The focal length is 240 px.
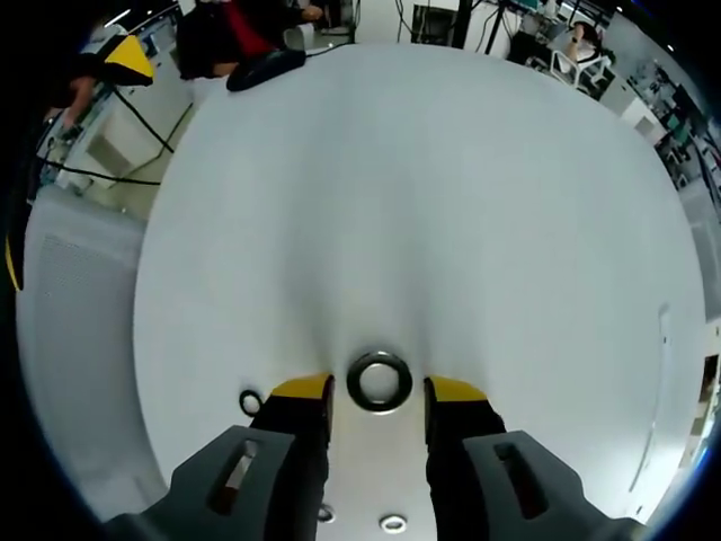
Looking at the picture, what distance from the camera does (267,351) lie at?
12.8 cm

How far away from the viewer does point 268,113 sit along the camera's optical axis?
0.183m

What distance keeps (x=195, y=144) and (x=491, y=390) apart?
1.123ft

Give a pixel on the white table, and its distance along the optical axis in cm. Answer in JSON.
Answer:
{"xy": [394, 169], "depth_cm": 15.7}

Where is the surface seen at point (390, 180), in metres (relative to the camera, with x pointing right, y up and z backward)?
(0.015, 0.065, -0.154)

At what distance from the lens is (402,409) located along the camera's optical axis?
0.385 feet

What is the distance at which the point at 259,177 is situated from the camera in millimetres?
160

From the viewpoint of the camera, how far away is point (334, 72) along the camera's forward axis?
0.200 meters

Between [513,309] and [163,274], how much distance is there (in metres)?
0.259

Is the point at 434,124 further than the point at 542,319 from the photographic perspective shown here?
Yes

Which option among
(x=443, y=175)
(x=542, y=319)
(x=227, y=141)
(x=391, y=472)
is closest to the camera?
(x=391, y=472)

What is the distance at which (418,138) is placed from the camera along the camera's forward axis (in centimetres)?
16.5

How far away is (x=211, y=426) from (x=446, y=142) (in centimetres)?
27.6

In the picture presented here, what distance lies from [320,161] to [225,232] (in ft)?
0.284

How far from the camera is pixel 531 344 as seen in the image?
12.3 centimetres

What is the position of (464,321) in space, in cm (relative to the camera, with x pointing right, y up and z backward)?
(5.6, -2.6, -12.9)

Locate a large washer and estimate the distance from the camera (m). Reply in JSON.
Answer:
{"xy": [358, 382], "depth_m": 0.122}

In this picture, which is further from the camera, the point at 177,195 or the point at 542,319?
the point at 177,195

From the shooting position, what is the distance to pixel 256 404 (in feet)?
0.391
